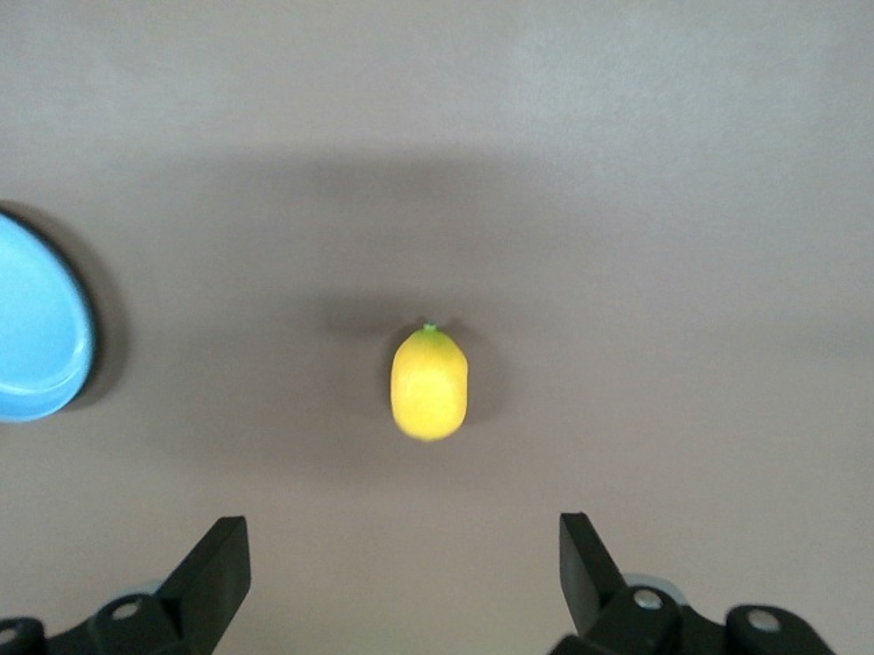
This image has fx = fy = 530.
will need to grip the yellow lemon, how wide is it
In centimeters, please. Number only. 6.0
The length of the yellow lemon is what? In centimeters, please. Number only. 9.2
Which is the more faraway one, the blue plate or the yellow lemon? blue plate
